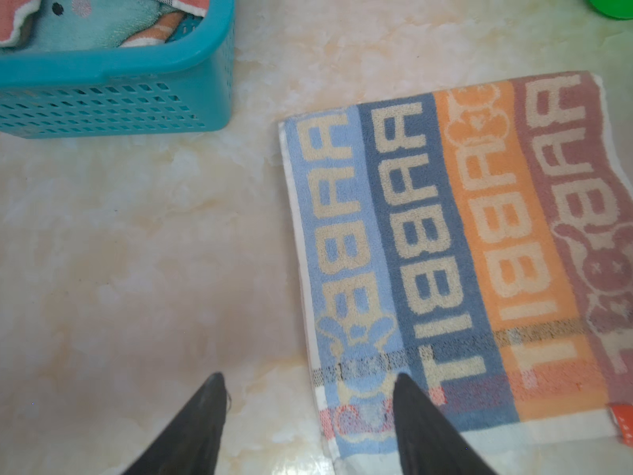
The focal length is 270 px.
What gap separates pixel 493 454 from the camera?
0.589ft

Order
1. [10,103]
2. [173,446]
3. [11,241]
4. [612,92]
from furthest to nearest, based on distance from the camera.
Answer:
[612,92]
[11,241]
[10,103]
[173,446]

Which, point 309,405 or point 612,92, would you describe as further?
point 612,92

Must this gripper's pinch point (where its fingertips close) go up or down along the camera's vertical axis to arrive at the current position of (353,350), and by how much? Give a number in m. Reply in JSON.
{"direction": "down", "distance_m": 0.026}

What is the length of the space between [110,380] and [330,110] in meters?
0.256

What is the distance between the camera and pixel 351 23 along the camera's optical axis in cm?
25.8

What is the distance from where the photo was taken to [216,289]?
0.204 metres

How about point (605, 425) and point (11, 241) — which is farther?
point (11, 241)

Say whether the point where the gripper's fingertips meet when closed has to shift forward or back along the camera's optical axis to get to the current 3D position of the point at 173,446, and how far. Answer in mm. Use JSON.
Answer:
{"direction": "back", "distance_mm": 32}

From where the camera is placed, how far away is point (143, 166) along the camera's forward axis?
0.747 feet

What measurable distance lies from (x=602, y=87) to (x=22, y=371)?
1.634ft

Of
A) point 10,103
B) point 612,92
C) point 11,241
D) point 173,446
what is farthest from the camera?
point 612,92

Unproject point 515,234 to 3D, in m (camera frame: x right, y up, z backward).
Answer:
(0.151, 0.002, -0.206)

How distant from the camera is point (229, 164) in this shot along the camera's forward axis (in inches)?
8.98

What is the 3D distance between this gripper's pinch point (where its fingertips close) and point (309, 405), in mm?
110

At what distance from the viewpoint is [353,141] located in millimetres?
217

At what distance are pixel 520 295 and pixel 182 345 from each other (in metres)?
0.250

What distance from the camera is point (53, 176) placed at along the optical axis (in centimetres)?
22.7

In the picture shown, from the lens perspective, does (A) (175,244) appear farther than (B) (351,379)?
Yes

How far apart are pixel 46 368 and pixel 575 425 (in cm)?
37.5

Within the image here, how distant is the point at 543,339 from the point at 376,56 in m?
0.254

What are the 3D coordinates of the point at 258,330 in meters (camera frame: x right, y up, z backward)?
(-0.044, -0.065, -0.197)

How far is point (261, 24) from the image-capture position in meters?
0.260

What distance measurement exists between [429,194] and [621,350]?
0.160 metres

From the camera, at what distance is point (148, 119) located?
0.665 ft

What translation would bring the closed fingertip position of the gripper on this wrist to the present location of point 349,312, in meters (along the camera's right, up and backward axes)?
(0.028, -0.002, -0.105)

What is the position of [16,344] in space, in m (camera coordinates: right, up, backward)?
(-0.231, -0.077, -0.196)
